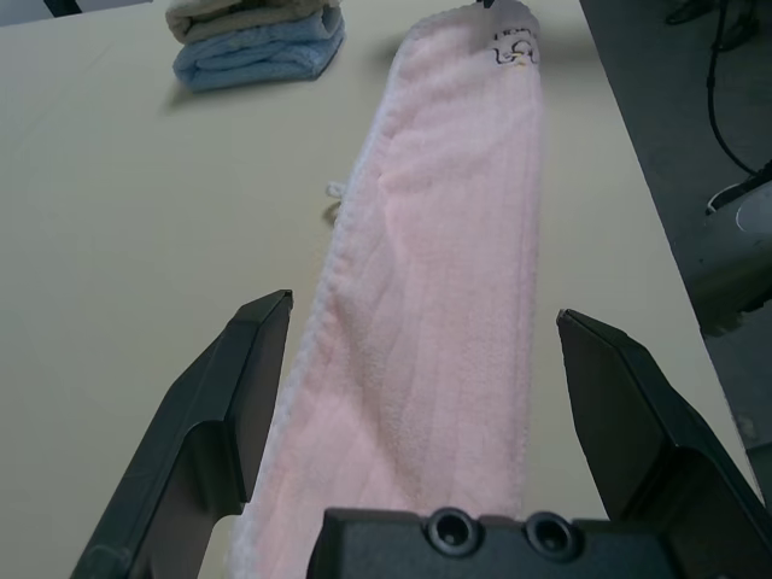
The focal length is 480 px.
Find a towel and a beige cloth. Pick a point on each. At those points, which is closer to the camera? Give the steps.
Towel: pixel (401, 413), depth ≈ 21.0 cm
Beige cloth: pixel (194, 21), depth ≈ 39.3 cm
Depths: 21.0 < 39.3
Closer to the camera: towel
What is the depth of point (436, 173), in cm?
29.0
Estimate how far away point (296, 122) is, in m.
0.381
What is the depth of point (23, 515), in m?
0.226
